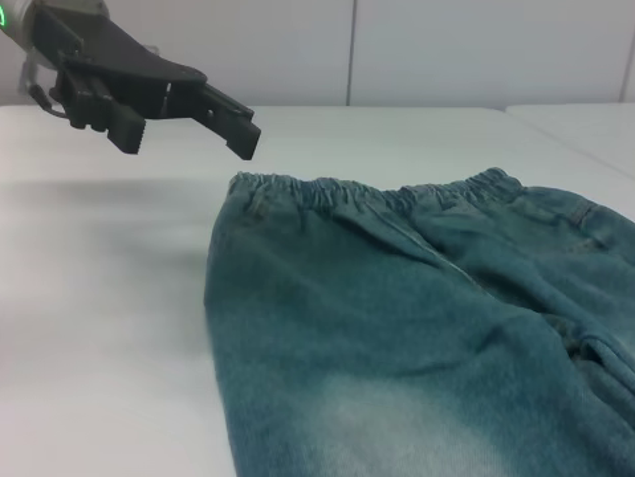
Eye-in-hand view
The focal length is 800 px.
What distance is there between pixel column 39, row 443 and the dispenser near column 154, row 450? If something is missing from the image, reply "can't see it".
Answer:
can't see it
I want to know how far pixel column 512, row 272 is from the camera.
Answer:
Depth: 51.5 centimeters.
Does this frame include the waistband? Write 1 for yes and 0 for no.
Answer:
1
